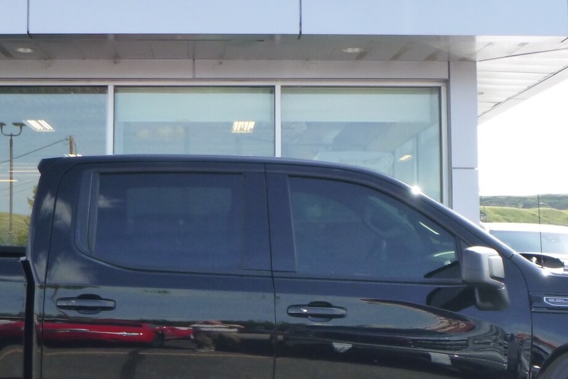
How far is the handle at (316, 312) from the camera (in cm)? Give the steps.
Edges: (286, 311), (346, 311)
True size ≈ 28.1 cm
Size in pixels = 346 - 286 = 60 px
Focal length ≈ 910 px
Depth = focal length × true size / size in pixels = 910 × 28.1 / 60 = 426.2 cm
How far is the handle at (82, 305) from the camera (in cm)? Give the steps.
Edges: (56, 302), (115, 305)
True size ≈ 28.1 cm
Size in pixels = √((115 - 56)² + (305 - 302)²) = 59 px
Depth = focal length × true size / size in pixels = 910 × 28.1 / 59 = 433.4 cm
